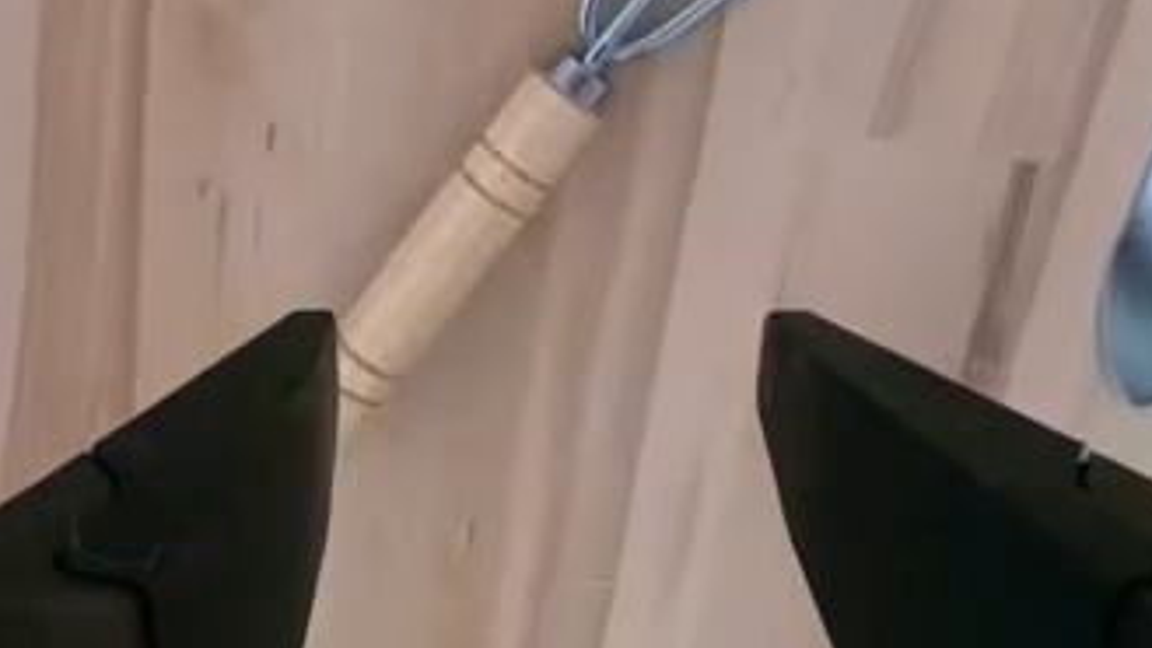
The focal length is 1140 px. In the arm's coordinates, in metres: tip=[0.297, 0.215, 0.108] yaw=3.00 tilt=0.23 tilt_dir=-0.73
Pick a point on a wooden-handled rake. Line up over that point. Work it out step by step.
Wooden-handled rake: pixel (533, 141)
Spot straight below the gripper: (622, 138)
Gap right in the picture ≈ -0.015 m
Gap up in the picture ≈ 0.002 m
Picture right, in the arm's axes = (cos(yaw), sin(yaw)) = (cos(3.00), sin(3.00)) = (-0.990, 0.141)
Picture up, in the arm's axes = (-sin(yaw), cos(yaw)) = (-0.141, -0.990)
Move = gap right · picture right + gap up · picture up = -0.015 · (-0.990, 0.141) + 0.002 · (-0.141, -0.990) = (0.015, -0.004) m
Goal = tip + move = (0.297, 0.215) + (0.015, -0.004) = (0.312, 0.211) m
Distance to move = √(0.015² + (-0.004)²) = 0.016 m
Lined up before moving (within 0.02 m)? 0.016 < 0.02, so yes
